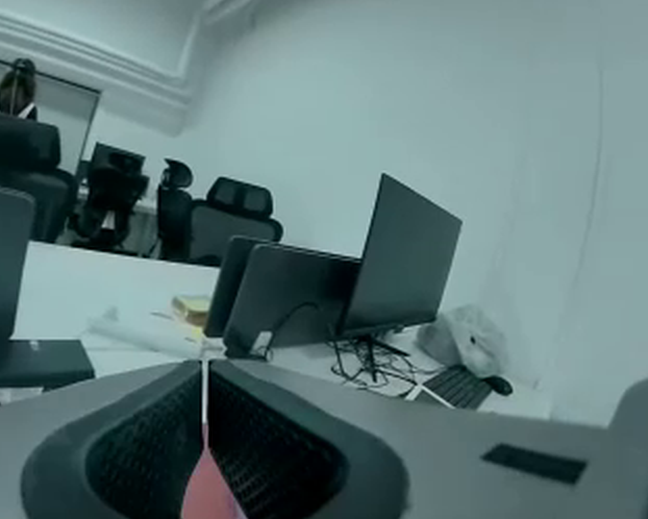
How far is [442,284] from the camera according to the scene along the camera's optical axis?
116.0 cm

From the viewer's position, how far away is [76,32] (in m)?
1.811

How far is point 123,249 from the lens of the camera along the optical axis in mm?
2733

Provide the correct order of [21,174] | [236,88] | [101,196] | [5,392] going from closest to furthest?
[5,392]
[21,174]
[101,196]
[236,88]

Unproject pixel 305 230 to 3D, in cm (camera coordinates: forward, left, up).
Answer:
(195.0, 10.9, 17.6)

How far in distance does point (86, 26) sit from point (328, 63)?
236.4 cm

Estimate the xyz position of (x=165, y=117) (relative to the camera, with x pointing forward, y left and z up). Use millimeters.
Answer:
(2977, 1704, 1604)

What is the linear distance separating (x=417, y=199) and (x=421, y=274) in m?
0.246

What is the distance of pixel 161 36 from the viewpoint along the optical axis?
2422 mm

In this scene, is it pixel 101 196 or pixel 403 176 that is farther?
pixel 101 196

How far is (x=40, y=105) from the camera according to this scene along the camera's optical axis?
6.669 ft

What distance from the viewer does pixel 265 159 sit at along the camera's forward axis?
222.5 cm

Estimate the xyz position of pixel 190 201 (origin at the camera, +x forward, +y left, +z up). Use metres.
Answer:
(1.650, 0.742, 0.326)

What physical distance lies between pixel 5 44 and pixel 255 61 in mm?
2473

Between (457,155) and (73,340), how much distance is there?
1.554 m

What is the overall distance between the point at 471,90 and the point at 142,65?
101.20 inches

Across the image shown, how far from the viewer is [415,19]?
5.060ft

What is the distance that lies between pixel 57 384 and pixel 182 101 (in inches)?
139.40

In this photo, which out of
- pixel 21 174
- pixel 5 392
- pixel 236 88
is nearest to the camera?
pixel 5 392

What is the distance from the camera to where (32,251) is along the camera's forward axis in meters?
0.666

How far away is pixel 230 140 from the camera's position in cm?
253.6

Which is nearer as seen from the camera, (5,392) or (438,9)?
(5,392)
